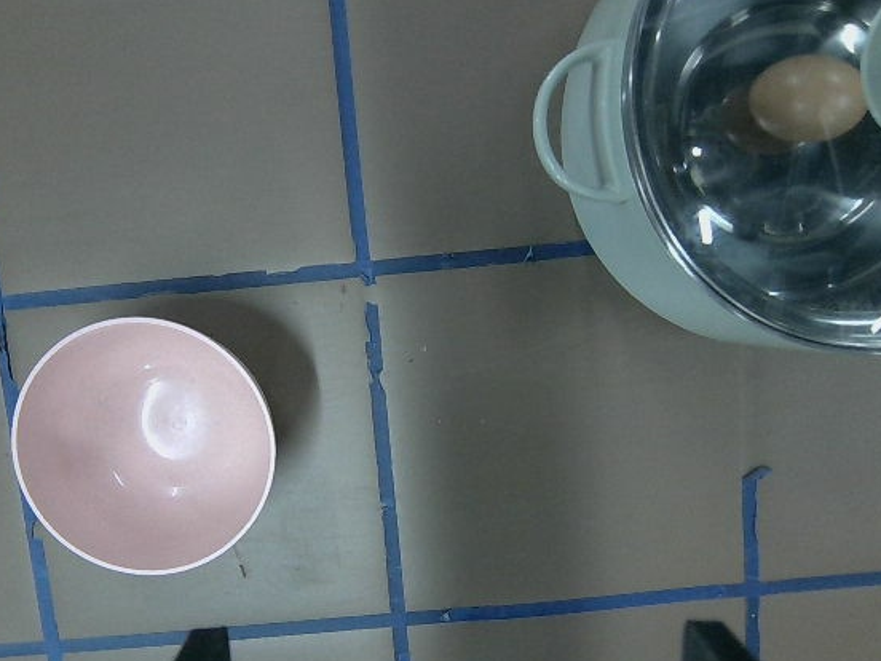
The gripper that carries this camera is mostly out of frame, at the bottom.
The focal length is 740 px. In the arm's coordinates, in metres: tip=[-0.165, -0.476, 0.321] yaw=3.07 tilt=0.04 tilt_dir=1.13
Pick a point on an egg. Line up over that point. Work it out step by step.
Egg: pixel (806, 98)
Where the gripper would land: (420, 396)
Error right in the image ≈ 0.193 m
Error up in the image ≈ 0.163 m
Image right, in the arm's axes = (cos(yaw), sin(yaw)) = (cos(3.07), sin(3.07)) = (-0.997, 0.072)
Image up, in the arm's axes = (-sin(yaw), cos(yaw)) = (-0.072, -0.997)
Move = error right × image right + error up × image up = 0.193 × (-0.997, 0.072) + 0.163 × (-0.072, -0.997) = (-0.204, -0.149) m
Goal = tip + move = (-0.165, -0.476) + (-0.204, -0.149) = (-0.369, -0.625) m
Distance to move = √((-0.204)² + (-0.149)²) = 0.253 m
Already lined up (within 0.02 m)? 0.253 ≥ 0.02, so no
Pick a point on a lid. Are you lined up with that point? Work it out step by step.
Lid: pixel (766, 176)
Where the gripper would land: (420, 396)
Error right in the image ≈ 0.191 m
Error up in the image ≈ 0.130 m
Image right, in the arm's axes = (cos(yaw), sin(yaw)) = (cos(3.07), sin(3.07)) = (-0.997, 0.072)
Image up, in the arm's axes = (-sin(yaw), cos(yaw)) = (-0.072, -0.997)
Move = error right × image right + error up × image up = 0.191 × (-0.997, 0.072) + 0.130 × (-0.072, -0.997) = (-0.200, -0.116) m
Goal = tip + move = (-0.165, -0.476) + (-0.200, -0.116) = (-0.365, -0.592) m
Distance to move = √((-0.200)² + (-0.116)²) = 0.231 m
Lined up (within 0.02 m)? 0.231 ≥ 0.02, so no
